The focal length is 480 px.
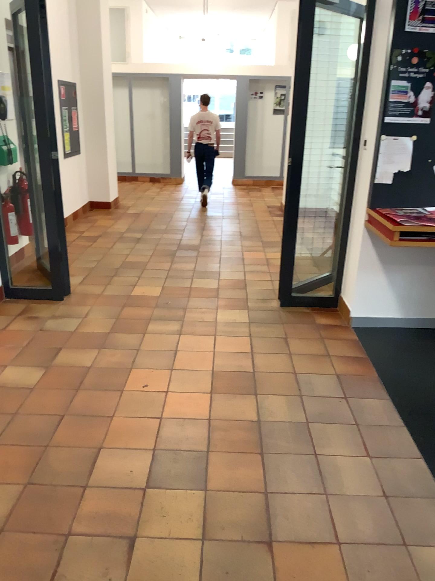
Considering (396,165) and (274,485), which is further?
(396,165)

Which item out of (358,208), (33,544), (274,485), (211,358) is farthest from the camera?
(358,208)

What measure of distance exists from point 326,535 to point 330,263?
315 cm

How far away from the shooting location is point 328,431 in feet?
7.97

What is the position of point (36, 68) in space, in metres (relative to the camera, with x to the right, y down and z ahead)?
(-1.29, -1.55, 3.46)

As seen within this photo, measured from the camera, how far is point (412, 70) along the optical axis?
3.03m

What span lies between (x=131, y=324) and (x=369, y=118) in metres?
2.19

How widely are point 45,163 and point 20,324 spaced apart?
49.0 inches

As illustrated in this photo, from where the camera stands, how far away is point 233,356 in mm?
3156

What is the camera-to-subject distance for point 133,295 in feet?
13.6

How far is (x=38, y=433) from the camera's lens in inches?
92.6

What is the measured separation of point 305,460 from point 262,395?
0.56 metres

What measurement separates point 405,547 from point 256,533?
552 millimetres

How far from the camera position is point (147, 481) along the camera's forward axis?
207 centimetres

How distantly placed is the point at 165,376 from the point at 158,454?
694 mm

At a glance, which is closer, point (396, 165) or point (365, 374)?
point (365, 374)

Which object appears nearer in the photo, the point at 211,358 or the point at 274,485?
the point at 274,485

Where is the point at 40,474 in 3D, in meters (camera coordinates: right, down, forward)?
(-0.76, 0.82, 2.09)

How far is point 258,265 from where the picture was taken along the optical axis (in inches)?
196

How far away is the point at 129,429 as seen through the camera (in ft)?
7.89

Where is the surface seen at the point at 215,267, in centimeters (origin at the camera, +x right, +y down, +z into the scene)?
(-1, -16, 487)

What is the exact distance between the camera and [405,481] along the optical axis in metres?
2.11

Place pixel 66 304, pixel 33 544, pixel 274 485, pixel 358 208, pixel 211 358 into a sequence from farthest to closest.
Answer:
pixel 66 304 > pixel 358 208 > pixel 211 358 > pixel 274 485 > pixel 33 544
